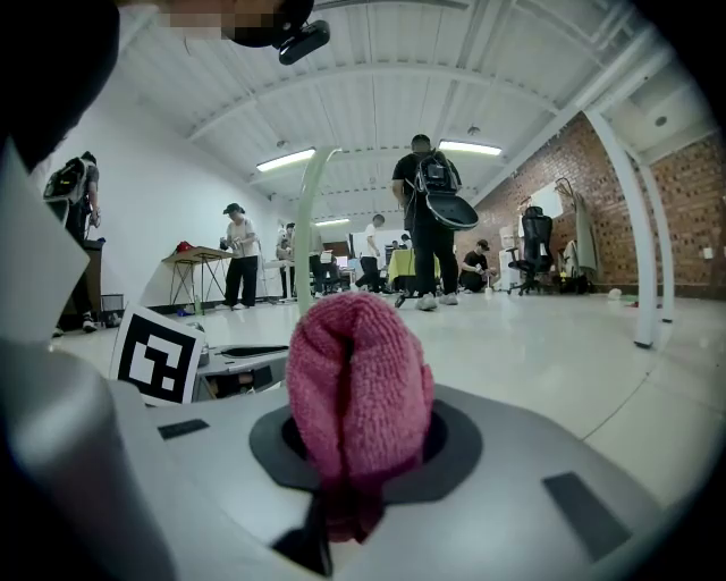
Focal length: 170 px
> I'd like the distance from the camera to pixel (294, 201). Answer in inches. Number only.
183.1
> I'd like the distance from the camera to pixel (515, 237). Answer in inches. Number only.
109.8
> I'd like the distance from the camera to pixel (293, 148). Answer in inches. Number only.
101.6
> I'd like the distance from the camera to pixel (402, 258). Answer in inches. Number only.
97.3
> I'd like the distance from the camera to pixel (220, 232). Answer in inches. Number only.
100.2
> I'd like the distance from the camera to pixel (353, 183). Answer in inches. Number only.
159.4
